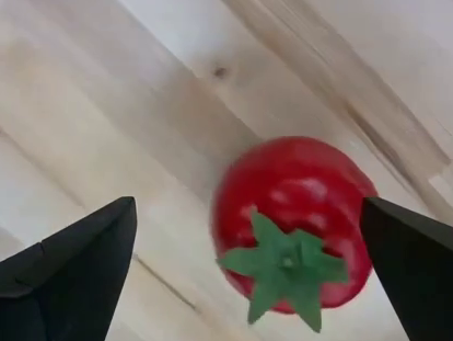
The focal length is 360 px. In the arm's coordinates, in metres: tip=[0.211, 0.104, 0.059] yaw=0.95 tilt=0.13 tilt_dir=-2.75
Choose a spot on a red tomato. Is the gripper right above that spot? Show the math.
Red tomato: pixel (294, 179)
Where the gripper would land: (259, 189)
Gap right in the image ≈ 0.012 m
Gap up in the image ≈ 0.005 m
Image right, in the arm's axes = (cos(yaw), sin(yaw)) = (cos(0.95), sin(0.95)) = (0.582, 0.813)
Image up, in the arm's axes = (-sin(yaw), cos(yaw)) = (-0.813, 0.582)
Move = gap right × image right + gap up × image up = 0.012 × (0.582, 0.813) + 0.005 × (-0.813, 0.582) = (0.003, 0.013) m
Goal = tip + move = (0.211, 0.104) + (0.003, 0.013) = (0.214, 0.117) m
Length of the move = √(0.003² + 0.013²) = 0.013 m
Lined up (within 0.02 m)? 0.013 < 0.02, so yes
